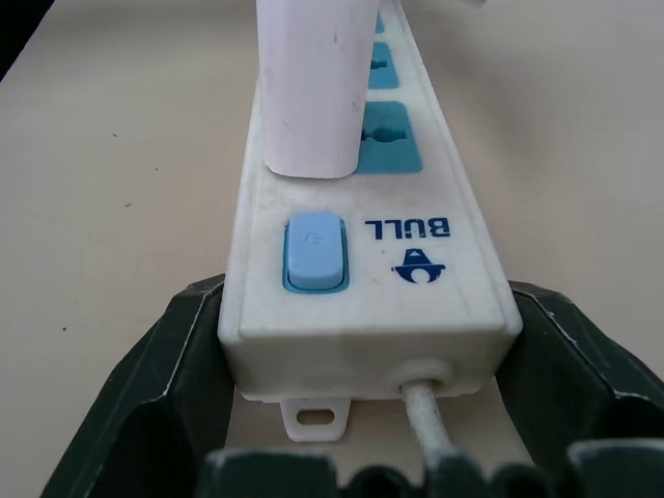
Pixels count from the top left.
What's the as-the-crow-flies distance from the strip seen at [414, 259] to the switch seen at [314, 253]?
Somewhere around 2.0 cm.
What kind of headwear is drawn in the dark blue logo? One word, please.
Hat
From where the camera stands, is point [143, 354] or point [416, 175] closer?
Point [143, 354] is nearer.
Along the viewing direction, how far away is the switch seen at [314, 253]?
The camera is 7.8 cm from the switch seen at [314, 253].
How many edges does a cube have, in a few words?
It has twelve edges
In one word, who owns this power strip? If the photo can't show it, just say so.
Unknown
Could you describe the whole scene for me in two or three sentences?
A white power strip with blue sockets and a blue switch lies on a pale surface, with a white object standing over some of its sockets. Dark gripper jaws are on either side of its near end, where a white cord comes out.
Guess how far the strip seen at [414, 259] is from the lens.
8.1 cm from the camera.
